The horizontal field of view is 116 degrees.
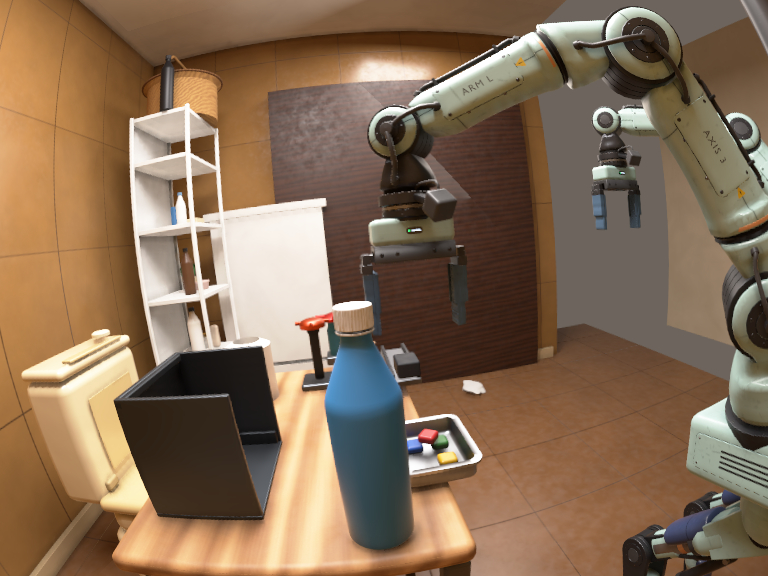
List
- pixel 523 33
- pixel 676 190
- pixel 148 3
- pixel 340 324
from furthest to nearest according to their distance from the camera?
pixel 676 190 > pixel 523 33 > pixel 148 3 > pixel 340 324

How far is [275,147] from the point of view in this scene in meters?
2.293

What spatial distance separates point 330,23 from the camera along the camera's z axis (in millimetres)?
2144

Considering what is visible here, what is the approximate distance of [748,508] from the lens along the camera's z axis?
289mm

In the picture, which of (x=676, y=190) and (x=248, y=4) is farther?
(x=676, y=190)

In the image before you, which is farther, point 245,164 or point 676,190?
point 676,190

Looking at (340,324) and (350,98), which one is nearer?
(340,324)

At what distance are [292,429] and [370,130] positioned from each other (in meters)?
0.462

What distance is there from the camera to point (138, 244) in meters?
1.650

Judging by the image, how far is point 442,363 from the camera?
2618 millimetres

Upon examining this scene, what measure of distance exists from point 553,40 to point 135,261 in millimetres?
2445

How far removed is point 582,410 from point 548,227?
1.400m

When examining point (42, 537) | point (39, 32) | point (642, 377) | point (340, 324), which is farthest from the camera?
point (642, 377)

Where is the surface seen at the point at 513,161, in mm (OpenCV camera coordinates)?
(916, -895, 2480)

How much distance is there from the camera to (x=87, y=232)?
1522 millimetres

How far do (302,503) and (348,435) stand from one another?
0.181 m

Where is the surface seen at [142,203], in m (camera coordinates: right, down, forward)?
(-1.309, -0.458, 1.736)

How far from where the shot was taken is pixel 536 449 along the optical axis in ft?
5.312

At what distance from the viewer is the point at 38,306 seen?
1.120 metres

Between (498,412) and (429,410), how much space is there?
416 millimetres

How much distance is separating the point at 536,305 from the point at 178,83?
275.1 centimetres

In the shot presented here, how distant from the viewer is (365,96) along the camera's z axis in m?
2.310

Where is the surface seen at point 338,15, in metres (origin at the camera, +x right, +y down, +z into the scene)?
(-0.301, -1.802, 2.050)
